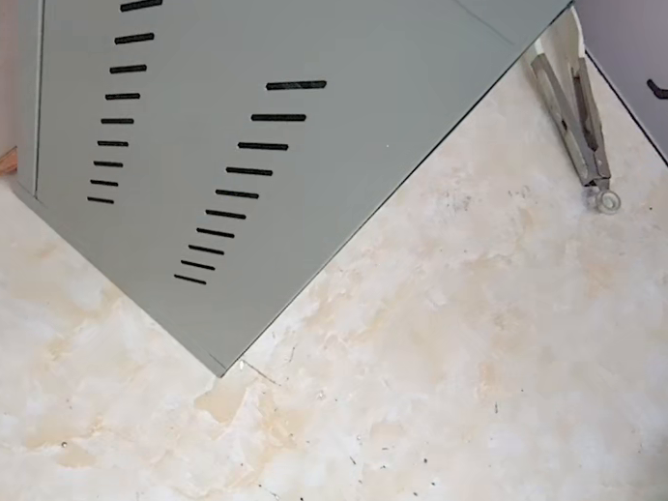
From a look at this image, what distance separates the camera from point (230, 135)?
0.985 ft

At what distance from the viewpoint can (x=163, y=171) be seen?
13.57 inches

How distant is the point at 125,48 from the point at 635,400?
1.723ft

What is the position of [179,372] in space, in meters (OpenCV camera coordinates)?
(-0.114, 0.084, 0.466)

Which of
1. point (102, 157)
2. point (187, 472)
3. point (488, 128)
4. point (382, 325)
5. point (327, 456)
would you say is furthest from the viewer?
point (488, 128)

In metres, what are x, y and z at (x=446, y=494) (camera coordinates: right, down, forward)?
(0.077, 0.171, 0.521)

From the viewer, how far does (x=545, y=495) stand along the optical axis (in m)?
0.558

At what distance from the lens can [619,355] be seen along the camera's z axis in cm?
65.1

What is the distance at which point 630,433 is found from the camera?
24.36 inches

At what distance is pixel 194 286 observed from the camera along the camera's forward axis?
0.408 meters

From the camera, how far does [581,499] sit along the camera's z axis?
0.571 m

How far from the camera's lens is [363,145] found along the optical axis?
0.870ft

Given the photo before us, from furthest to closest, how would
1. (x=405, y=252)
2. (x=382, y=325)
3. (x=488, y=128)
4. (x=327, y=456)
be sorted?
(x=488, y=128), (x=405, y=252), (x=382, y=325), (x=327, y=456)

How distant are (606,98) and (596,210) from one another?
14.7 centimetres

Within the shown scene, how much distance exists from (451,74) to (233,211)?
14.3 cm

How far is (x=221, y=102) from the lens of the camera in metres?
0.288

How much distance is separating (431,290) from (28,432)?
1.151 feet

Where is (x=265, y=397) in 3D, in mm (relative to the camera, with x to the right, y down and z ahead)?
(-53, 102, 488)

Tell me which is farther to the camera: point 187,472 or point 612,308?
point 612,308

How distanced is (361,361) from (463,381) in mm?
89

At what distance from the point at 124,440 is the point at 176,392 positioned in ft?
0.167

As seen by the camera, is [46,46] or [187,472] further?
[187,472]

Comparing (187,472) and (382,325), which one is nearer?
(187,472)
